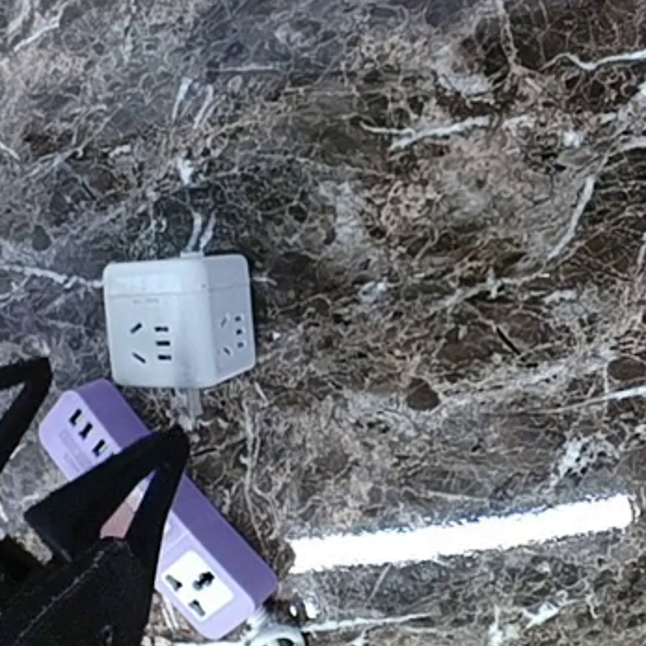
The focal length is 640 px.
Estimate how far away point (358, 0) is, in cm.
30.1
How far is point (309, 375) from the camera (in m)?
0.314
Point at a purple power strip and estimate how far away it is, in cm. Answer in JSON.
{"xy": [213, 576], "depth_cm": 30.2}
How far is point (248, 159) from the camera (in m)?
0.316
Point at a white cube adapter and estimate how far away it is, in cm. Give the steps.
Pixel: (179, 311)
Edges: (174, 260), (185, 388)
Span in pixels = √((185 - 174)² + (388 - 260)²) = 128 px
Physical span ≈ 5.6 cm
Distance from the camera = focal length × physical span / span in pixels = 640 × 5.6 / 128 = 28.0 cm
